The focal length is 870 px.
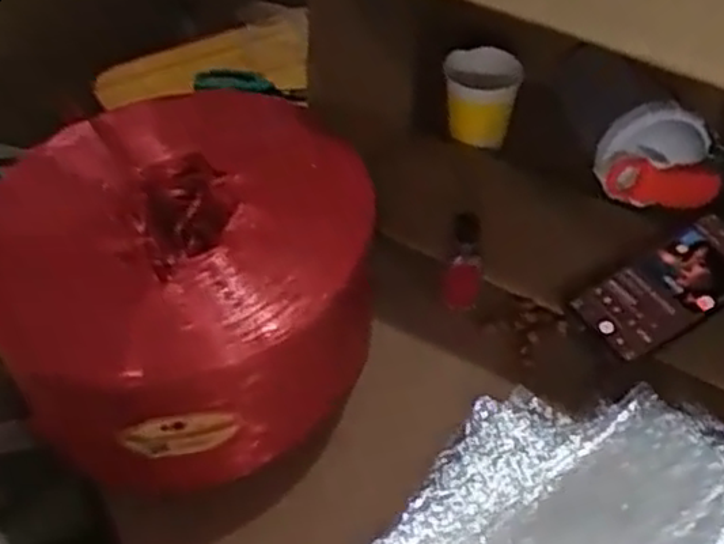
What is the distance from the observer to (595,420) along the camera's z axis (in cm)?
58.4

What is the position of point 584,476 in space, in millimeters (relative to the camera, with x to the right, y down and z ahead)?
(143, 131, 553)

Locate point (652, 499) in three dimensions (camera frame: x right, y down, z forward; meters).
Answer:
(0.183, 0.144, 0.543)

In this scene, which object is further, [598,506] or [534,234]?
[534,234]

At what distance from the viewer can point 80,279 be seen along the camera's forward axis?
652 millimetres

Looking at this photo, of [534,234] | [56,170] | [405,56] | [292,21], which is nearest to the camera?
[56,170]

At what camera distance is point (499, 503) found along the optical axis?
0.55 meters

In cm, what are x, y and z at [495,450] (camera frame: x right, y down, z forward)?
(9.0, 12.1, 58.7)

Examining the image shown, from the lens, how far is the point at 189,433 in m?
0.54

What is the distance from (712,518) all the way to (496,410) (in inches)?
6.17

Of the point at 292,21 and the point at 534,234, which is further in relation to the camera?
the point at 292,21

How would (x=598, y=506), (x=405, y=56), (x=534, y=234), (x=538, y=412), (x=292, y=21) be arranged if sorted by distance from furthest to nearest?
1. (x=405, y=56)
2. (x=292, y=21)
3. (x=534, y=234)
4. (x=538, y=412)
5. (x=598, y=506)

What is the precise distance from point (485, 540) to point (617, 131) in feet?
1.18

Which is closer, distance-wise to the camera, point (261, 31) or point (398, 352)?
point (398, 352)

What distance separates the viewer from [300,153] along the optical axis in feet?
2.31

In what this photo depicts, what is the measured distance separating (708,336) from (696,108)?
202mm

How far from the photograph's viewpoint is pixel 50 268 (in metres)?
0.69

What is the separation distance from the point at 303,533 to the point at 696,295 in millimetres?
362

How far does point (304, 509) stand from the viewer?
2.289 feet

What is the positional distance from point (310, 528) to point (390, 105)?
26.27 inches

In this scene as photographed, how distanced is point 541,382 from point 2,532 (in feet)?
1.27

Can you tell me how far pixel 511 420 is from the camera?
0.60 meters

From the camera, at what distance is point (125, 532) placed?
577 millimetres
